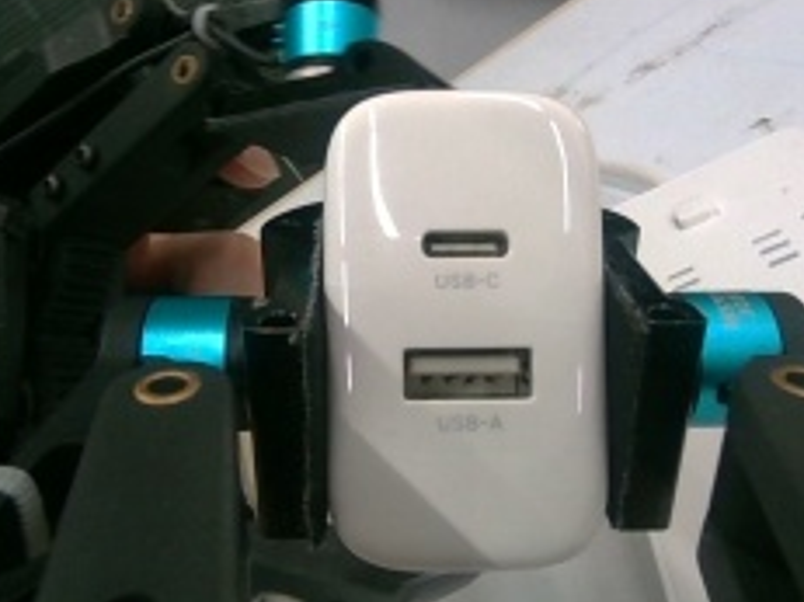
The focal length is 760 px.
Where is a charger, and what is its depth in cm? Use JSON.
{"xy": [464, 346], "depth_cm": 9.4}
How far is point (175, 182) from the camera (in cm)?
13.3
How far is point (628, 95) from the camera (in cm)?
41.0
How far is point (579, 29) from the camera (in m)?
0.540
